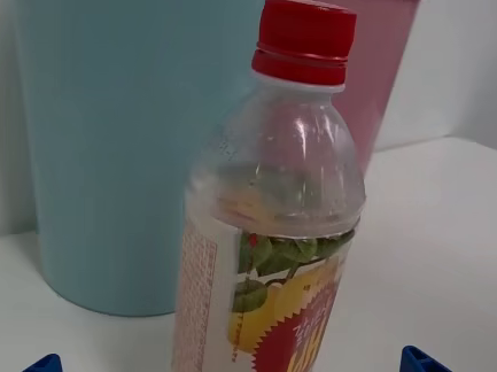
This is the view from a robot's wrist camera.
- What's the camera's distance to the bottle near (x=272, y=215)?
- The bottle near (x=272, y=215) sits about 14.8 cm away.
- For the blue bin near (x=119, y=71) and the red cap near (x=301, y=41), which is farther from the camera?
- That would be the blue bin.
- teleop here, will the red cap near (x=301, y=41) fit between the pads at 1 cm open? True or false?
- false
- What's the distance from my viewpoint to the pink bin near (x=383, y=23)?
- Approximately 32.3 cm.
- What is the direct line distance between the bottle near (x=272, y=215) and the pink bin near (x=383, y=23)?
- Just about 24.7 cm.
